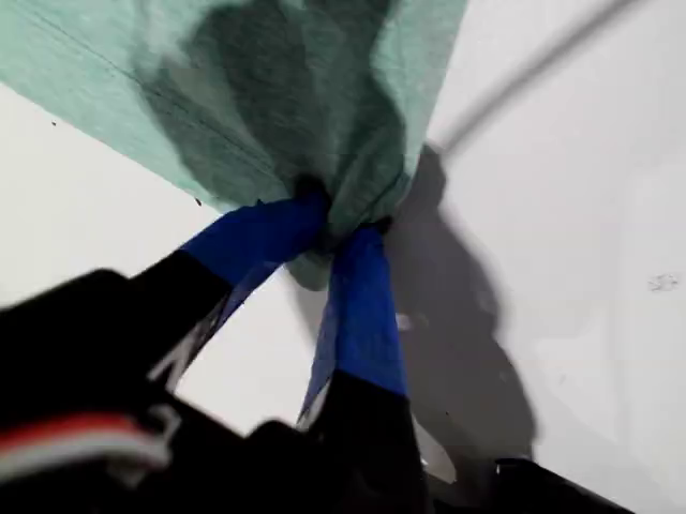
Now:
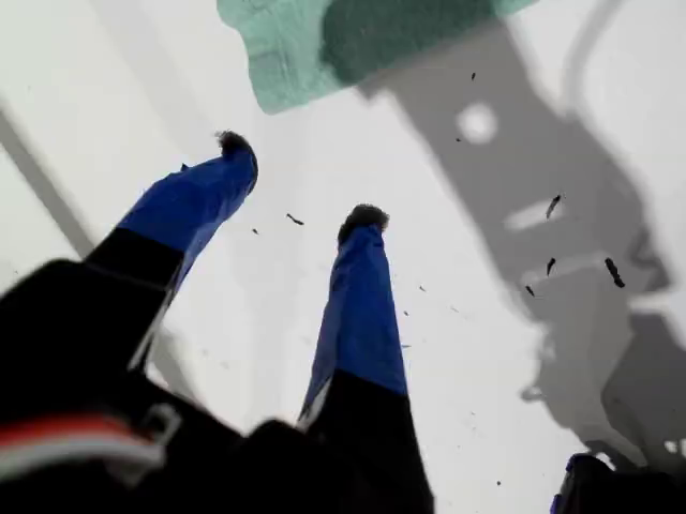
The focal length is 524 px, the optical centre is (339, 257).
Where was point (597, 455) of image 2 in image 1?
hidden
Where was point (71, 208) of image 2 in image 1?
out of view
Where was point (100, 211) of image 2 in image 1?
out of view
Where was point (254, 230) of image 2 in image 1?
out of view
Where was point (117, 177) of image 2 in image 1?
out of view
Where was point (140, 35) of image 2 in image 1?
out of view
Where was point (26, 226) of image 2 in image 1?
out of view
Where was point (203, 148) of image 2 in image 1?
out of view
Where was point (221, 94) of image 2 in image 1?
out of view
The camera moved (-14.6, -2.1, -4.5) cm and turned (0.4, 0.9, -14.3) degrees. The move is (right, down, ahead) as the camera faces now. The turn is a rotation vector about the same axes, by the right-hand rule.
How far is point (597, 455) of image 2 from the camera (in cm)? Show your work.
Match in image 1: hidden, so can't triangulate
Depth by eye ≈ 29.0 cm
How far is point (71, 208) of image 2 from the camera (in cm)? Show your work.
Match in image 1: out of view, so can't triangulate
Depth by eye ≈ 36.0 cm
